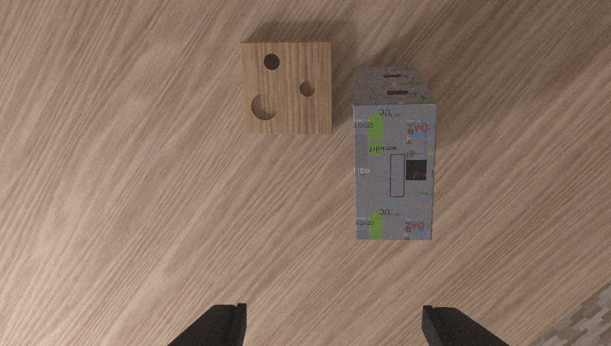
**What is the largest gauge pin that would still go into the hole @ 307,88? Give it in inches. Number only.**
0.5

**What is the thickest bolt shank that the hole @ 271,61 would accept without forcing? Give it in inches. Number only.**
0.5

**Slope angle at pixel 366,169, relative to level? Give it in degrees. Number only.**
0

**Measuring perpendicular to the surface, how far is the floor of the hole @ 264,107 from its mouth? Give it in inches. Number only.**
0.2

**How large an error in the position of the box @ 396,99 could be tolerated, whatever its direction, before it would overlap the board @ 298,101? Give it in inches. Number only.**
0.7

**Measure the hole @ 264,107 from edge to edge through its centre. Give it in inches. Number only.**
0.9

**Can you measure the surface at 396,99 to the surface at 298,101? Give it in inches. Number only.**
5.2

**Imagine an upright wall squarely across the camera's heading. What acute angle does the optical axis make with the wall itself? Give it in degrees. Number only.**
22

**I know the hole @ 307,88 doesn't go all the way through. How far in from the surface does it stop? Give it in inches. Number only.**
0.2

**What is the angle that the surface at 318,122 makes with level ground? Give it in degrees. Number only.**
0

